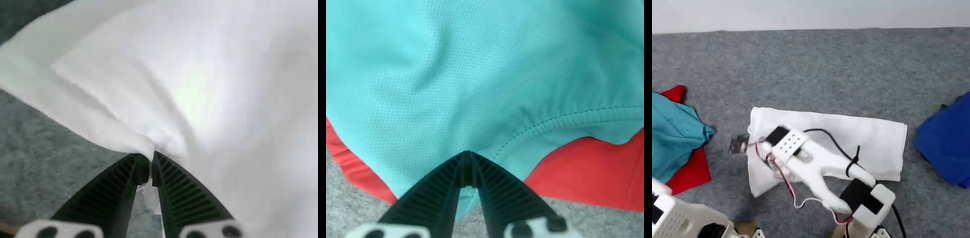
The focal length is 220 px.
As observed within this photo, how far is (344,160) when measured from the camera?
0.509 ft

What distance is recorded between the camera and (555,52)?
12.4 cm

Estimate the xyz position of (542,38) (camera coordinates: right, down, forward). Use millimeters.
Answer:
(31, -44, 121)

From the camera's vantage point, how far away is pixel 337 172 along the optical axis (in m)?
0.171

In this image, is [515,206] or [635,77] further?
[635,77]

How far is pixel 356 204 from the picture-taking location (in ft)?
0.586

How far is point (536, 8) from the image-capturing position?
11.5cm

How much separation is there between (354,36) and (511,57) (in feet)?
0.262

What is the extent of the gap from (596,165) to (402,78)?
5.29 inches

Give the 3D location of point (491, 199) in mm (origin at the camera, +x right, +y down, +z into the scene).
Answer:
(3, 33, 92)

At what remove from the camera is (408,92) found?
0.371 feet

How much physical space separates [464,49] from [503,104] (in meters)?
0.038

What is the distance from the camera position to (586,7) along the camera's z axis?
113 millimetres

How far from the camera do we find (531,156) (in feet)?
0.481

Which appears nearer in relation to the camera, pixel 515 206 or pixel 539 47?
pixel 515 206

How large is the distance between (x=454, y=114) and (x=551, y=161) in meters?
0.075

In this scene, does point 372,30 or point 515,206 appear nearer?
point 515,206

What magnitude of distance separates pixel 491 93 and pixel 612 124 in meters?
0.074

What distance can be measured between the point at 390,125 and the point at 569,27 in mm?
106

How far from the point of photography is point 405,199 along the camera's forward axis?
9.1cm

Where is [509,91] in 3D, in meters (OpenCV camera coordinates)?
(0.014, -0.016, 0.129)
